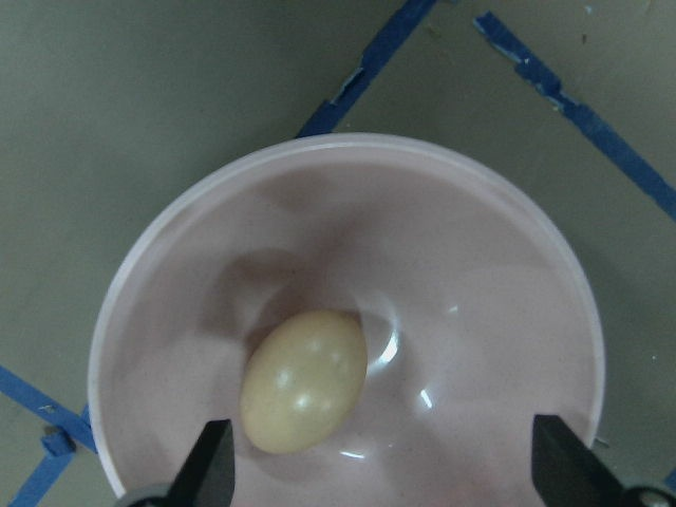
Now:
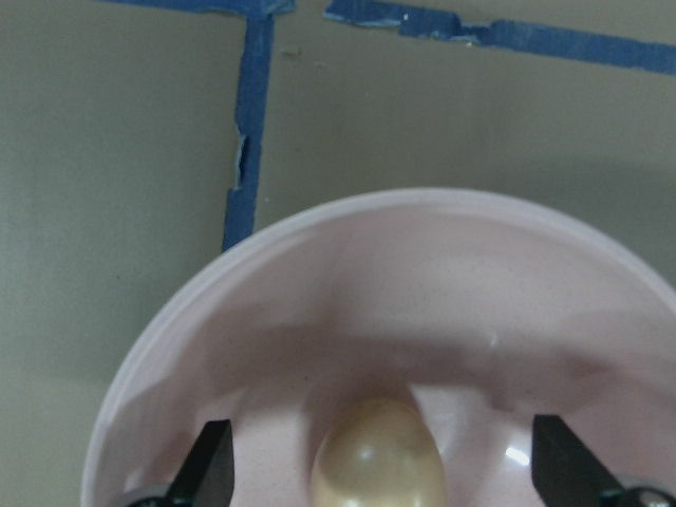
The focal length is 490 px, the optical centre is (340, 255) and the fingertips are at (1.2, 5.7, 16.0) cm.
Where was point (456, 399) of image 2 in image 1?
[401, 338]
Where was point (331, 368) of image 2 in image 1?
[315, 274]
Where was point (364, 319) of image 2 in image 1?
[367, 248]
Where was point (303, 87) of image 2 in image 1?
[427, 62]
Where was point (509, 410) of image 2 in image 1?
[437, 365]
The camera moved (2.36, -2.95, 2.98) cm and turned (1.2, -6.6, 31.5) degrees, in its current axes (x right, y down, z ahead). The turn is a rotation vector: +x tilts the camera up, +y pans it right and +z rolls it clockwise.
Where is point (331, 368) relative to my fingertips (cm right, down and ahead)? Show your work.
In image 1: (315, 274)
Lens distortion: small
With the camera's turn undone = (315, 274) rotated by (-1.2, 6.6, -31.5) degrees = (385, 279)
Shift in y = 279 - 368 = -89 px
Pixels from centre = 279 - 255 = 24 px
Depth = (focal length * move down - pixels from centre * move ahead) / shift = (490 * (-2.95) - 24 * 2.98) / (-89) = (-1445.5 - 71.52) / (-89) = -1517.02 / (-89) = 17.0 cm
Right of the camera = (x - centre x) * depth / focal length = (331 - 340) * 17.0 / 490 = -0.3 cm
Down from the camera = (y - centre y) * depth / focal length = (368 - 255) * 17.0 / 490 = 3.9 cm
Offset = (right, down, depth) - fingertips = (-0.3, 3.9, 17.0) - (1.2, 5.7, 16.0) = (-1.5, -1.8, 1.0) cm
If I closed now, would that point be between the fingertips? maybe
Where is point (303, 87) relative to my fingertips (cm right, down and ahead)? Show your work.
In image 1: (427, 62)
Lens distortion: small
With the camera's turn undone = (427, 62) rotated by (-1.2, 6.6, -31.5) degrees = (370, 39)
Shift in x = 370 - 303 = 67 px
Pixels from centre = 370 - 340 = 30 px
Depth = (focal length * move right - pixels from centre * move ahead) / shift = (490 * 2.36 - 30 * 2.98) / 67 = (1156.4 - 89.4) / 67 = 1067 / 67 = 15.9 cm
Right of the camera = (x - centre x) * depth / focal length = (303 - 340) * 15.9 / 490 = -1.2 cm
Down from the camera = (y - centre y) * depth / focal length = (87 - 255) * 15.9 / 490 = -5.5 cm
Offset = (right, down, depth) - fingertips = (-1.2, -5.5, 15.9) - (1.2, 5.7, 16.0) = (-2.4, -11.2, -0.1) cm
If I closed now, would that point be between the fingertips? no
